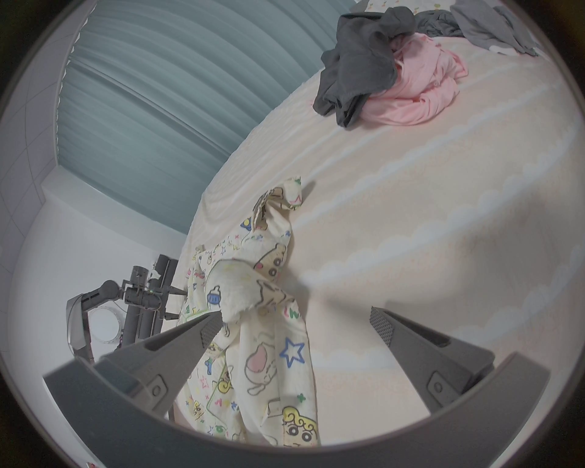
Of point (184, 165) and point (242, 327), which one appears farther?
point (184, 165)

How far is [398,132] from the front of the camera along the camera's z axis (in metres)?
0.143

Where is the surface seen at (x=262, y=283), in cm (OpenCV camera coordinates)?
(-2.6, 4.4, 13.6)

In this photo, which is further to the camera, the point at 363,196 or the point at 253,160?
the point at 253,160

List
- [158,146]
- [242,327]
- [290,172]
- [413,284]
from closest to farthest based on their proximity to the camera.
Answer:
[413,284] < [242,327] < [290,172] < [158,146]

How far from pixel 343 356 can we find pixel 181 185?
2.069 m

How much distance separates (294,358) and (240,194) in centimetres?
41.3

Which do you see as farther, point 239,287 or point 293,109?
point 293,109

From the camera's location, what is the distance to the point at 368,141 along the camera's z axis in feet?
0.566

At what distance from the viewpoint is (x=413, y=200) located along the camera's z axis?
11.0 cm

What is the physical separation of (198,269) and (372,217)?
0.467 metres

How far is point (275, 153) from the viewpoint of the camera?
378 mm

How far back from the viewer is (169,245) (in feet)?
6.623

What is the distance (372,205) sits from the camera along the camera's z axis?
13.8 centimetres

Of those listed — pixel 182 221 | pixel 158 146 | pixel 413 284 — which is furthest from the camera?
pixel 182 221

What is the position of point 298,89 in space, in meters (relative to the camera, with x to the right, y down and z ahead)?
(0.033, -0.788, 0.666)

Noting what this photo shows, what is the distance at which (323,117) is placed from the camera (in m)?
0.286

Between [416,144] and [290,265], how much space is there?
193 mm

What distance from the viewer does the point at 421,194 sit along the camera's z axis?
106 millimetres

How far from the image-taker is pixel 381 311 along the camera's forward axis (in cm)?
7.7

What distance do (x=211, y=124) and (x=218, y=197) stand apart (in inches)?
38.18

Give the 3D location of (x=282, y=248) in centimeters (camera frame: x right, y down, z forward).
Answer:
(-1.1, 1.7, 18.5)

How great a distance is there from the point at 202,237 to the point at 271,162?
15.57 inches
